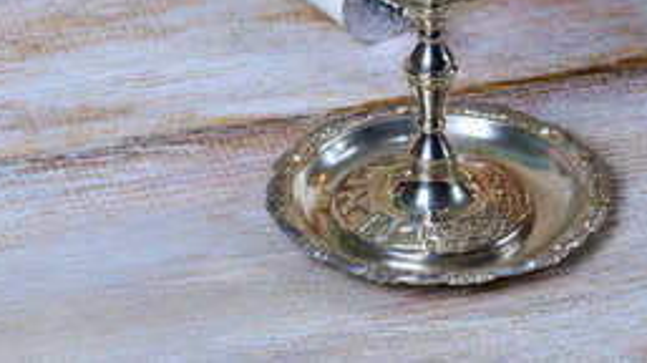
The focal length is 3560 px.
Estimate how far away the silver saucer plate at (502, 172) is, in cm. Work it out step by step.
Edges: (266, 206), (610, 185)
Actual size ≈ 11.1 cm
Size in pixels = √((610 − 266)² + (206 − 185)²) = 345 px
Distance = focal length × actual size ÷ size in pixels = 3560 × 11.1 ÷ 345 = 114.5 cm
